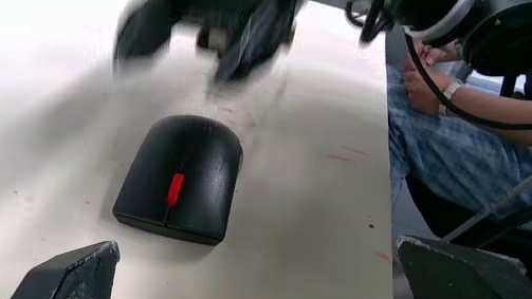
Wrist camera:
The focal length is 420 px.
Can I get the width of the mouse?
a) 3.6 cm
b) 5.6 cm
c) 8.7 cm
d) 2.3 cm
b
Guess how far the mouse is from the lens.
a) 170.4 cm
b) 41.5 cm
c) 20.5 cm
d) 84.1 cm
c
